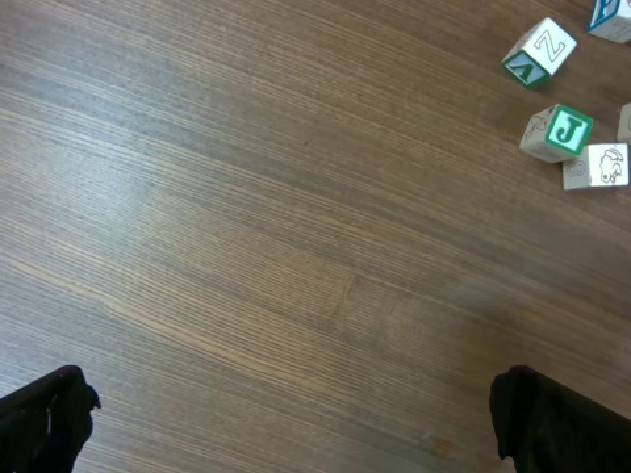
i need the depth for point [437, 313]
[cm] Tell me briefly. Approximately 33.4 centimetres.
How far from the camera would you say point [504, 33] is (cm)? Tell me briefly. Somewhere near 34.1 centimetres.
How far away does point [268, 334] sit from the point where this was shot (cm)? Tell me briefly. Close to 31.9 centimetres.
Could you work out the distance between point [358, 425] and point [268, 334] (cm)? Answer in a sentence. The distance is about 9.9 centimetres.
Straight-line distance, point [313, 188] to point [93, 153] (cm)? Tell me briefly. Somewhere around 16.3 centimetres.
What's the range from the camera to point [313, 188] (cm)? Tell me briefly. Estimated at 32.3 centimetres.
